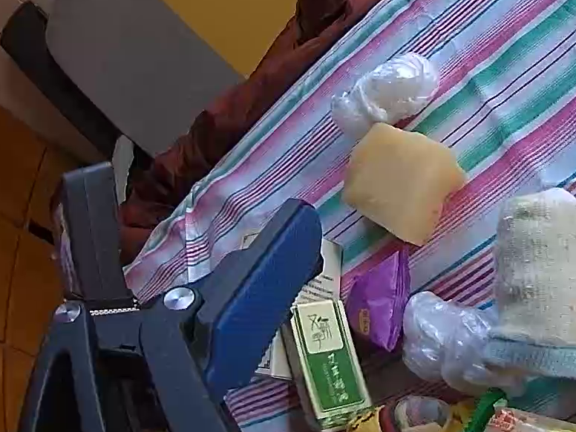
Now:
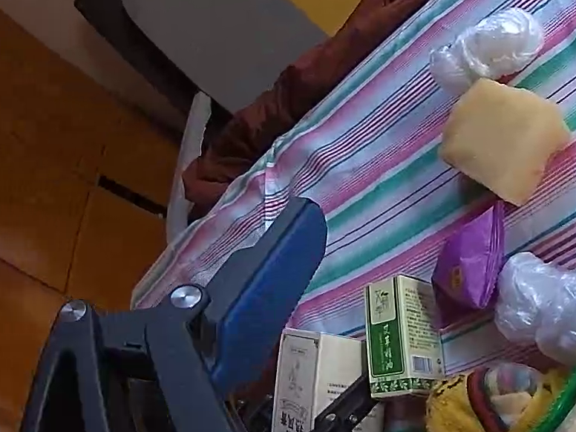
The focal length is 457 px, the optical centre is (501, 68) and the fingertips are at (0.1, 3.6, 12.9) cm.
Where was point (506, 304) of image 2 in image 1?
[411, 343]
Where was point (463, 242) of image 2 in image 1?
[370, 285]
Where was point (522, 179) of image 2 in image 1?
[421, 220]
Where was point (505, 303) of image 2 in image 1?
[410, 342]
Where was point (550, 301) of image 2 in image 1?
[451, 337]
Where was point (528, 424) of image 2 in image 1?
out of view
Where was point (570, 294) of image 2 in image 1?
[468, 329]
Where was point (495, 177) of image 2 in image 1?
[394, 220]
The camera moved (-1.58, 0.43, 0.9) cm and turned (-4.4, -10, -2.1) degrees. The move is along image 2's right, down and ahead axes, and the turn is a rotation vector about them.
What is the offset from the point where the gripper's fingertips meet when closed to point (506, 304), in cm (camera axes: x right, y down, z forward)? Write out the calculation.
In image 1: (411, 343)
Lens distortion: too large to triangulate
Estimated depth ≈ 18.5 cm
Right of the camera ≈ 0.2 cm
Down from the camera ≈ 10.5 cm
From the fingertips = (right, down, depth) − fingertips = (0.2, 10.5, 18.5) − (0.1, 3.6, 12.9) = (0.1, 6.9, 5.6) cm
Would the fingertips close on that exact spot? no
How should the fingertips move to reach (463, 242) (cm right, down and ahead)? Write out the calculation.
In image 1: (370, 285)
Lens distortion: too large to triangulate
Estimated depth ≈ 21.1 cm
Right of the camera ≈ -1.8 cm
Down from the camera ≈ 8.5 cm
From the fingertips = (right, down, depth) − fingertips = (-1.8, 8.5, 21.1) − (0.1, 3.6, 12.9) = (-1.9, 4.9, 8.2) cm
Would the fingertips close on that exact spot? no
